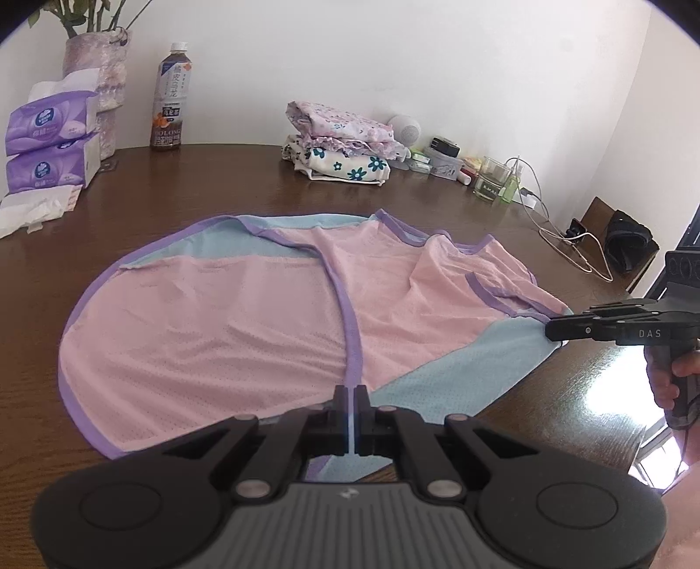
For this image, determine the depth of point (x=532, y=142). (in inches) Approximately 37 inches.
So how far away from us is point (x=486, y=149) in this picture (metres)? Point (x=486, y=149) sits about 0.88 metres away.
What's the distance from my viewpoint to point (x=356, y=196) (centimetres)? About 49 centimetres from the camera.
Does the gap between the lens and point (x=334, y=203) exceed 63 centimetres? No
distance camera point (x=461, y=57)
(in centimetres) It's roughly 62 centimetres from the lens.
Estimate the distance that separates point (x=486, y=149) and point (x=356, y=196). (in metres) ~0.68 metres
